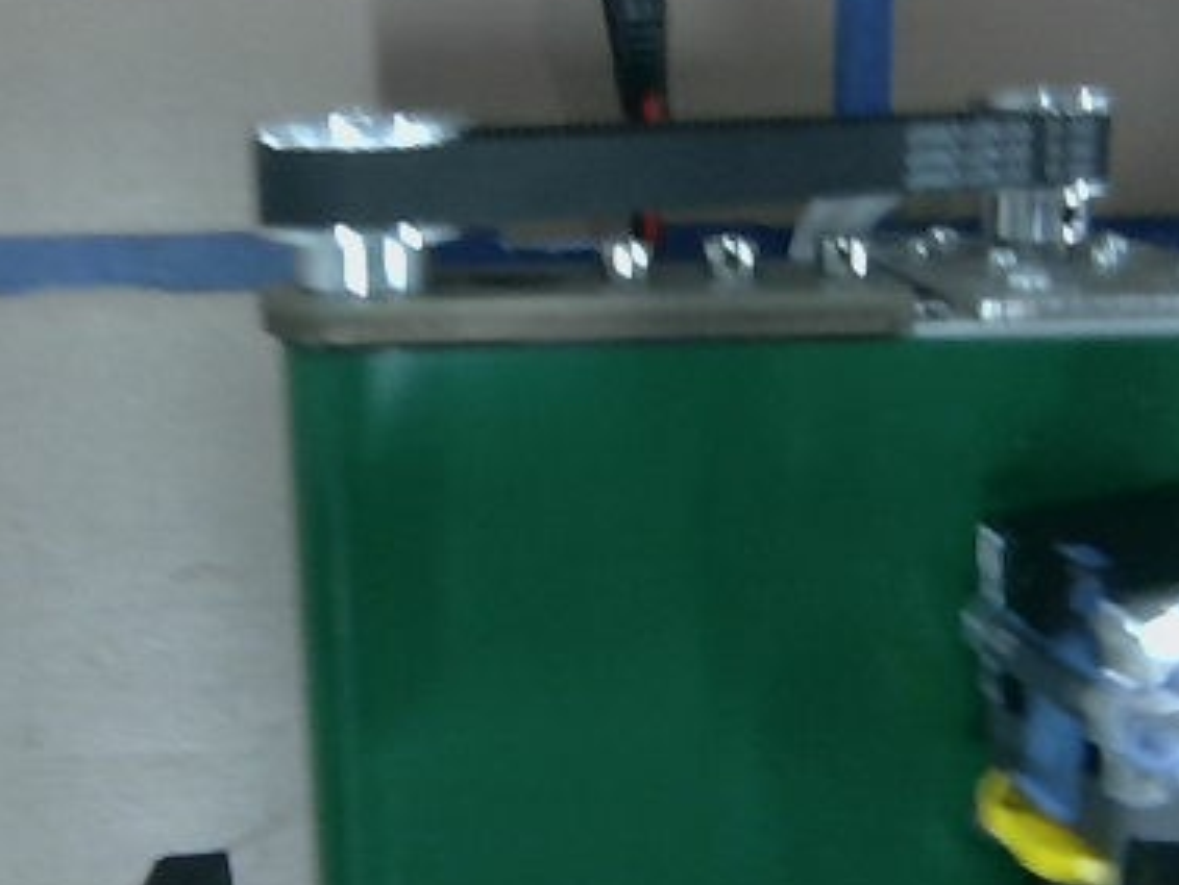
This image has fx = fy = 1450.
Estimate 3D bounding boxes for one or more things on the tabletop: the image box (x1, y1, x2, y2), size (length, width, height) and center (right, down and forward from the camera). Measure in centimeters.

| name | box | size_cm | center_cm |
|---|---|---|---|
| black plastic part | [256, 113, 1107, 228] | [11.7, 1.2, 7.3] | [1.5, -4.3, 20.9] |

